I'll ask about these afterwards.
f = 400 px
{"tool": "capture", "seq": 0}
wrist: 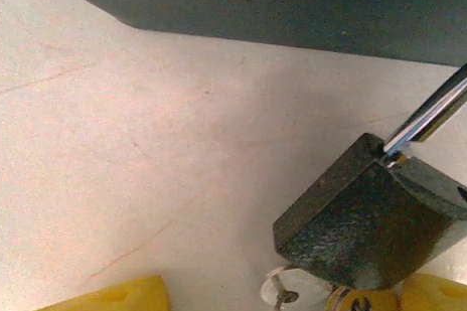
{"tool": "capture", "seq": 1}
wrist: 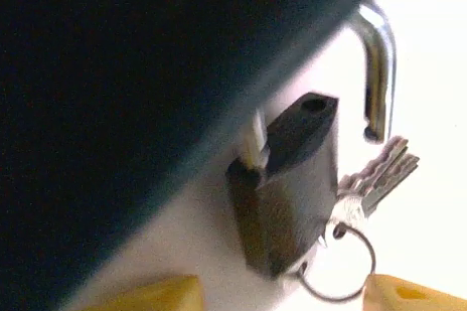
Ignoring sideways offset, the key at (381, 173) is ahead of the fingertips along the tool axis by 0.03 m.
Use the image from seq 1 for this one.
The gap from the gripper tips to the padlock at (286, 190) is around 0.03 m.
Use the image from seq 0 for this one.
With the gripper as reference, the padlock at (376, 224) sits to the right.
